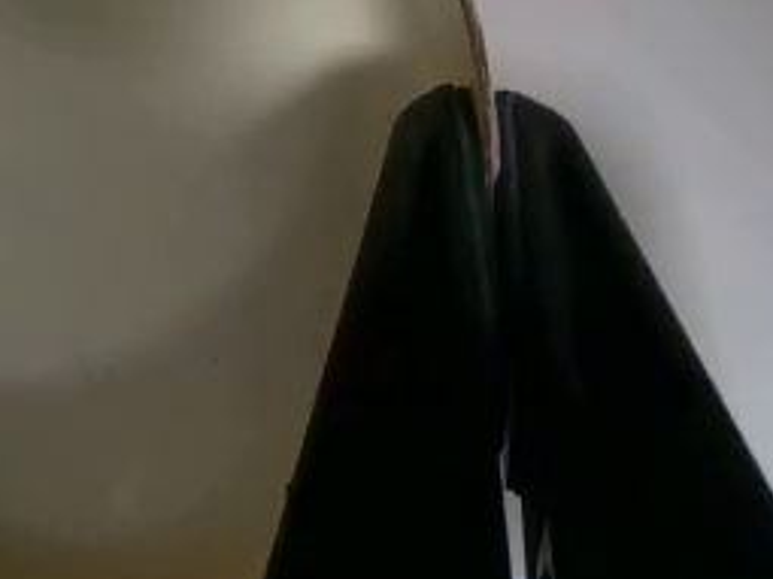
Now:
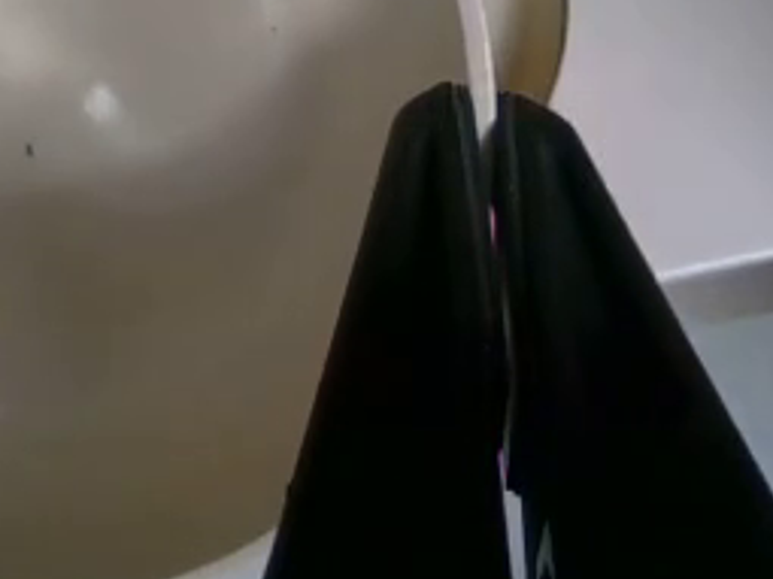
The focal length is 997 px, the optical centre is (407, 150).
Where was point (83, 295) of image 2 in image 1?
out of view
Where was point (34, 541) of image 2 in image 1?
out of view
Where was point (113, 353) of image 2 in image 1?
out of view
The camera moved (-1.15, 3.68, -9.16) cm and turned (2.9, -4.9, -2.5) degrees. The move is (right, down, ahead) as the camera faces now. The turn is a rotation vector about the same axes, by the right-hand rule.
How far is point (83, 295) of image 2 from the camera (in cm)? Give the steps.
Match in image 1: out of view, so can't triangulate
Estimated depth ≈ 18.6 cm
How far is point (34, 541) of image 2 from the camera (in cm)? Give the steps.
Match in image 1: out of view, so can't triangulate
Estimated depth ≈ 15.6 cm
